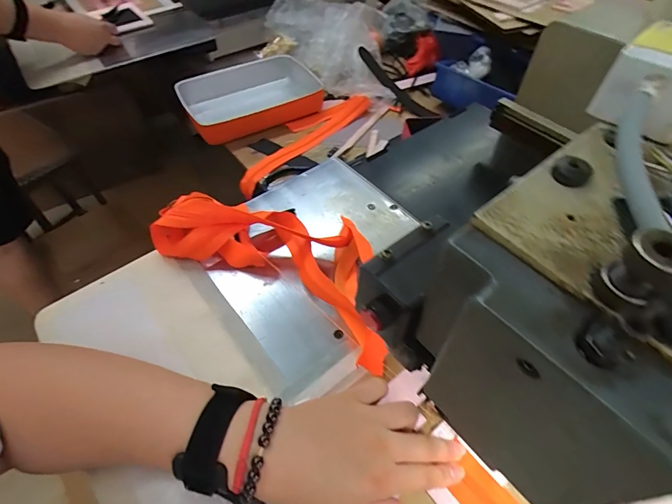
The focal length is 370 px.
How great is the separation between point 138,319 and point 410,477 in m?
0.301

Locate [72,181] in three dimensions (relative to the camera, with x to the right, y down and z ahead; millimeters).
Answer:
(-971, -260, 1375)

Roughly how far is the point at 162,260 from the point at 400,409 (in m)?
0.309

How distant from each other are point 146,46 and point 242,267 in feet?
2.587

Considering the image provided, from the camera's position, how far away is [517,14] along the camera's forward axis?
691mm

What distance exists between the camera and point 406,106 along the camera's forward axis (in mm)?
813

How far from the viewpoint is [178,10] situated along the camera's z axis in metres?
0.925

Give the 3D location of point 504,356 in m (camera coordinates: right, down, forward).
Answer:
(0.063, 0.039, 0.140)

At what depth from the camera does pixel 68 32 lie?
0.728 metres

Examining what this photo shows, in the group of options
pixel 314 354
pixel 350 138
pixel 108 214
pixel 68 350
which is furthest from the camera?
pixel 108 214

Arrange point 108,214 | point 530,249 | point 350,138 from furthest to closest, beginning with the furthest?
point 108,214
point 350,138
point 530,249

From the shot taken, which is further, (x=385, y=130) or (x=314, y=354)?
(x=385, y=130)

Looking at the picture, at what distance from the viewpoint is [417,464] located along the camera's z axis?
10.83 inches

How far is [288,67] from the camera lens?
0.827m

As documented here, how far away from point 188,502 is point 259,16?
3.468 feet

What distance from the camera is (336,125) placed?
753 mm

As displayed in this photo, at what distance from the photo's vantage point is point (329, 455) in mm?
245

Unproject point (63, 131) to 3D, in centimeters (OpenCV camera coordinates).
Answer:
(-102.1, -45.1, 139.8)

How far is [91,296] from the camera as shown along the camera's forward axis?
40.5cm

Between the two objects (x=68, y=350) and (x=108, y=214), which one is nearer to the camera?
(x=68, y=350)

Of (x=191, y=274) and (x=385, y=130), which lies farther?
(x=385, y=130)

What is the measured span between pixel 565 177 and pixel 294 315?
0.292 meters

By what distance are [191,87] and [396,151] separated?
19.13 inches
